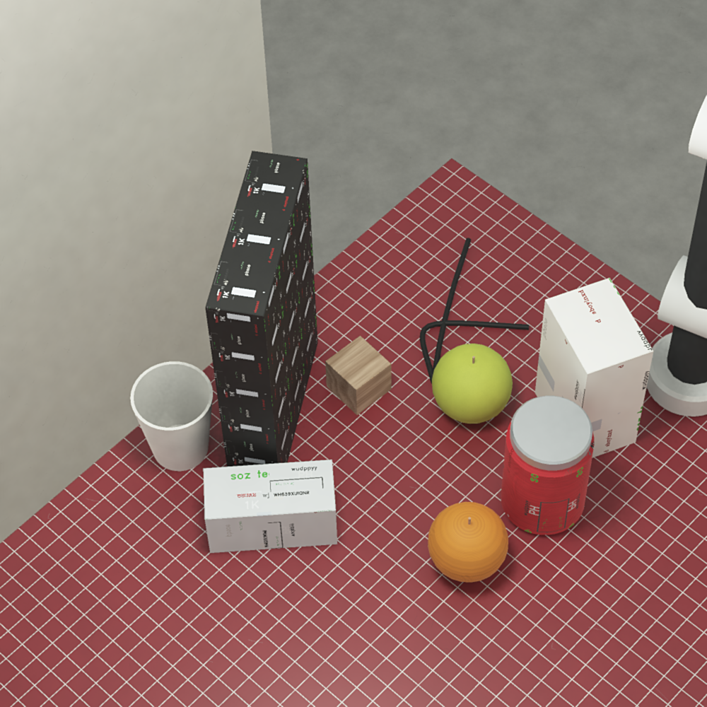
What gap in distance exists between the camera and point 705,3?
3637 millimetres

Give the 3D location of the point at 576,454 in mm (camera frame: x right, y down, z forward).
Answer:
(211, 96, 1812)

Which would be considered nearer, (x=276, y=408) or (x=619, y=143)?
(x=276, y=408)

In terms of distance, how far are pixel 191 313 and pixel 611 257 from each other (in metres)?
0.952

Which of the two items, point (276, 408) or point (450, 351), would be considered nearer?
point (276, 408)

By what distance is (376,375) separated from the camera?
1.977 m

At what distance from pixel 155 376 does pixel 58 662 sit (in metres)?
0.300

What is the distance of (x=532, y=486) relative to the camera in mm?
1844

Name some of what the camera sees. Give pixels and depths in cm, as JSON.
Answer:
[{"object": "box", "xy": [264, 312], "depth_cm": 170.7}, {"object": "cup", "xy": [172, 407], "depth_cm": 197.6}]

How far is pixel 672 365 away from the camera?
1975 mm

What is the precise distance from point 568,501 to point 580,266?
13.50 inches

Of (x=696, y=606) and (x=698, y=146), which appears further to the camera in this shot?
(x=696, y=606)

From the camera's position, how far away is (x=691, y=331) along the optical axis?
1.897 m

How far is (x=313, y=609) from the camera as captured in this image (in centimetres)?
187.8

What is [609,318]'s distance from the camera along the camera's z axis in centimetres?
186.5

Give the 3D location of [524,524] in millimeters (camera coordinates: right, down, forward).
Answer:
(170, 170, 1908)

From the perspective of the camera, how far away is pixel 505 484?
1890 millimetres

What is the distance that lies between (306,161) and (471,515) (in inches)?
14.78
